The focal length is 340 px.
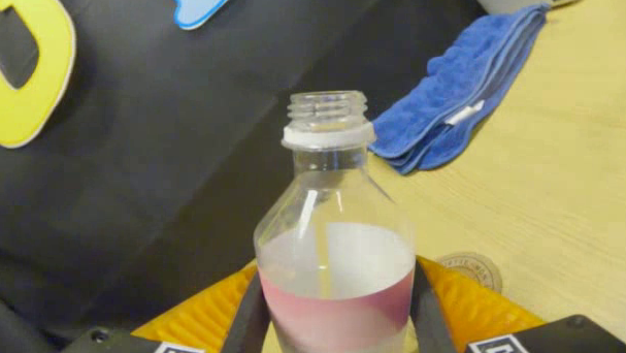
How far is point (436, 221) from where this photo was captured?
0.35 meters

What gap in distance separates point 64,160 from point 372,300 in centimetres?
62.9

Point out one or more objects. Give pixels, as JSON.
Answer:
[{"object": "clear water bottle", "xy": [335, 260]}]

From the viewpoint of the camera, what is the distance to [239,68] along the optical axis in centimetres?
49.5

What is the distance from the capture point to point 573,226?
7.89 inches

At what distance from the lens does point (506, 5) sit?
44.2 cm

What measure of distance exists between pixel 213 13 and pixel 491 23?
1.614 ft

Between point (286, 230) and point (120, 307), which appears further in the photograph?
point (120, 307)

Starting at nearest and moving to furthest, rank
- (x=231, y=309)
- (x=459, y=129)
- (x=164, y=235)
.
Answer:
(x=231, y=309) → (x=459, y=129) → (x=164, y=235)

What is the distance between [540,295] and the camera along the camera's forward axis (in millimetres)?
189

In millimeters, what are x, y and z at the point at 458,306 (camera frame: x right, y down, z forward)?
(50, 55, 102)

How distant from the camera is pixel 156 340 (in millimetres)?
85

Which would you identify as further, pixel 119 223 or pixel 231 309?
pixel 119 223

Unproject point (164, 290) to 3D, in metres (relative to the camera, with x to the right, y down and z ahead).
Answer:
(-0.319, 0.294, 0.632)

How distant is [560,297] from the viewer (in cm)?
17.4

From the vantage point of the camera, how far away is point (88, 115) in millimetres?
478

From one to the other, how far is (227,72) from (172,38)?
116mm

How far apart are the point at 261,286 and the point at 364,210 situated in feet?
0.19
